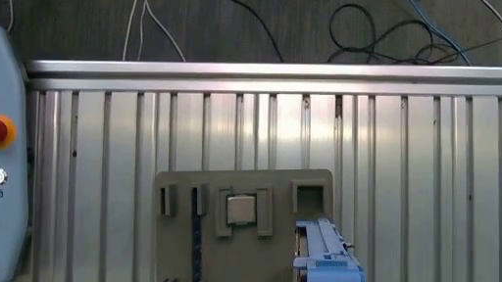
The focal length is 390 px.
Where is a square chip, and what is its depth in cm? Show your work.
Pixel: (242, 208)
Opposite edges: (226, 210), (255, 210)
Span in the image = 255 − 226 = 29 px
True span ≈ 3.2 cm
Depth = focal length × true span ÷ span in the image = 390 × 3.2 ÷ 29 = 43.0 cm
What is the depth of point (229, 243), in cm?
45.3
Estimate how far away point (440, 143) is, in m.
0.473
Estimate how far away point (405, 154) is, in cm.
47.5
